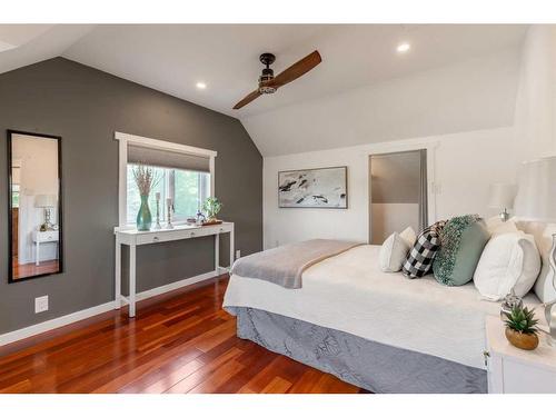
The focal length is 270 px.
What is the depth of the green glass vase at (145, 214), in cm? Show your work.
Endpoints: (144, 194), (144, 231)
Real size ~ 40.3 cm
Size in pixels = 231 - 194 = 37 px
Distance from the camera = focal length * real size / size in pixels = 270 * 40.3 / 37 = 294.1 cm
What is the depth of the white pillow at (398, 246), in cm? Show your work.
Endpoints: (408, 226), (385, 272)
Real size ~ 36.8 cm
Size in pixels = sqrt((408 - 385)**2 + (272 - 226)**2) = 51 px
Distance from the camera = focal length * real size / size in pixels = 270 * 36.8 / 51 = 194.8 cm
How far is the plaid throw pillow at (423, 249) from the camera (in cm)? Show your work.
Endpoints: (437, 221), (412, 279)
Real size ~ 41.1 cm
Size in pixels = sqrt((437 - 412)**2 + (279 - 221)**2) = 63 px
Distance from the camera = focal length * real size / size in pixels = 270 * 41.1 / 63 = 176.1 cm
